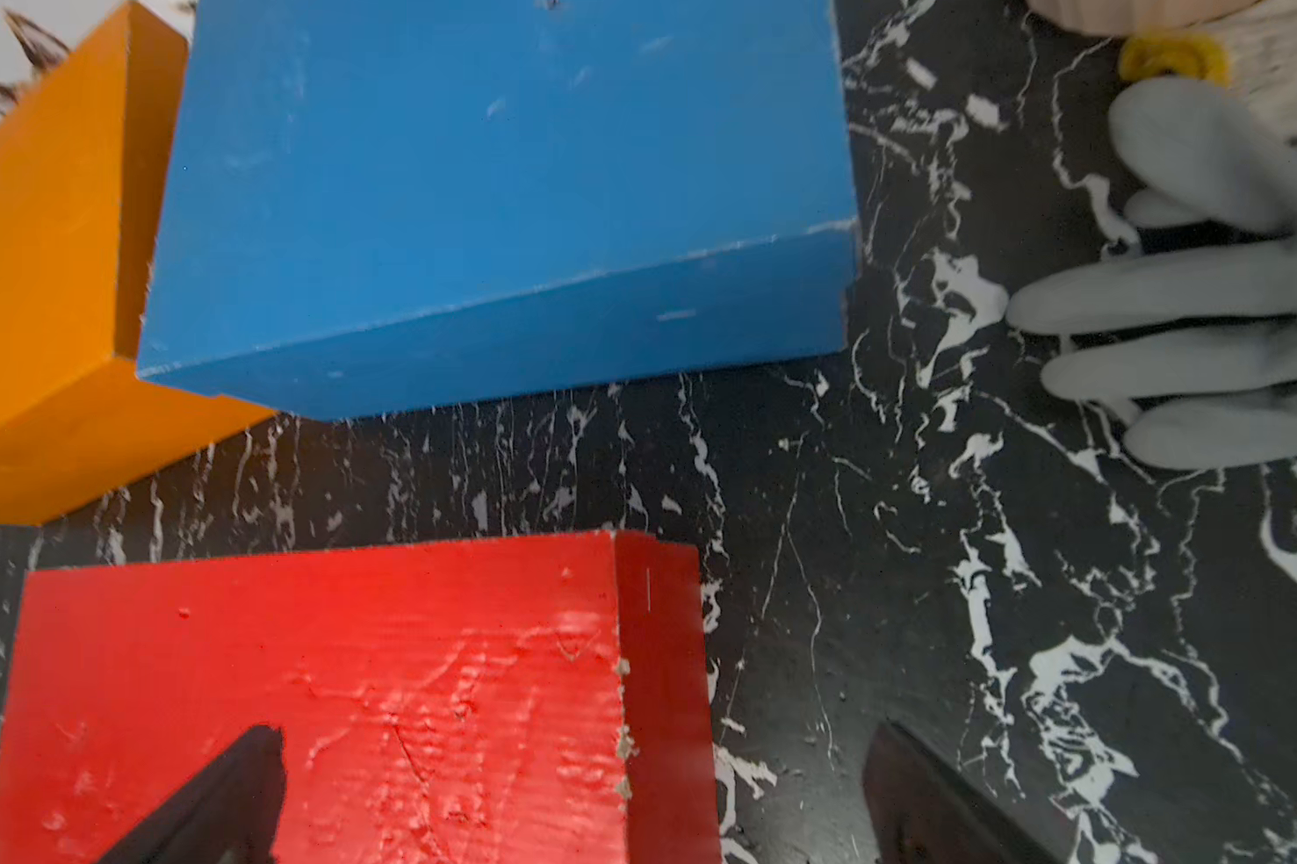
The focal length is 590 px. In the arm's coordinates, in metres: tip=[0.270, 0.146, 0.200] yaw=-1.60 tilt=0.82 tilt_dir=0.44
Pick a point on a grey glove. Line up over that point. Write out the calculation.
Grey glove: pixel (1238, 426)
Going straight down, the gripper lands at: (768, 644)
Error right in the image ≈ 0.159 m
Error up in the image ≈ 0.074 m
Image right, in the arm's axes = (cos(yaw), sin(yaw)) = (cos(-1.60), sin(-1.60)) = (-0.029, -1.000)
Image up, in the arm's axes = (-sin(yaw), cos(yaw)) = (1.000, -0.029)
Move = error right × image right + error up × image up = 0.159 × (-0.029, -1.000) + 0.074 × (1.000, -0.029) = (0.069, -0.161) m
New position = tip + move = (0.270, 0.146) + (0.069, -0.161) = (0.339, -0.015) m
Length of the move = √(0.069² + (-0.161)²) = 0.175 m
Lined up before moving (within 0.02 m)? 0.175 ≥ 0.02, so no
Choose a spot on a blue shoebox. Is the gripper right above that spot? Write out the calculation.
Blue shoebox: pixel (512, 181)
Going straight down, the gripper lands at: (768, 644)
Error right in the image ≈ -0.064 m
Error up in the image ≈ 0.160 m
Image right, in the arm's axes = (cos(yaw), sin(yaw)) = (cos(-1.60), sin(-1.60)) = (-0.029, -1.000)
Image up, in the arm's axes = (-sin(yaw), cos(yaw)) = (1.000, -0.029)
Move = error right × image right + error up × image up = -0.064 × (-0.029, -1.000) + 0.160 × (1.000, -0.029) = (0.162, 0.059) m
New position = tip + move = (0.270, 0.146) + (0.162, 0.059) = (0.432, 0.205) m
Length of the move = √(0.162² + 0.059²) = 0.172 m
Lined up (within 0.02 m)? 0.172 ≥ 0.02, so no
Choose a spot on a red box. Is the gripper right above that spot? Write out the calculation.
Red box: pixel (477, 686)
Going straight down, the gripper lands at: (768, 644)
Error right in the image ≈ -0.072 m
Error up in the image ≈ -0.006 m
Image right, in the arm's axes = (cos(yaw), sin(yaw)) = (cos(-1.60), sin(-1.60)) = (-0.029, -1.000)
Image up, in the arm's axes = (-sin(yaw), cos(yaw)) = (1.000, -0.029)
Move = error right × image right + error up × image up = -0.072 × (-0.029, -1.000) + (-0.006) × (1.000, -0.029) = (-0.004, 0.072) m
New position = tip + move = (0.270, 0.146) + (-0.004, 0.072) = (0.266, 0.218) m
Length of the move = √((-0.004)² + 0.072²) = 0.072 m
Lined up (within 0.02 m)? 0.072 ≥ 0.02, so no
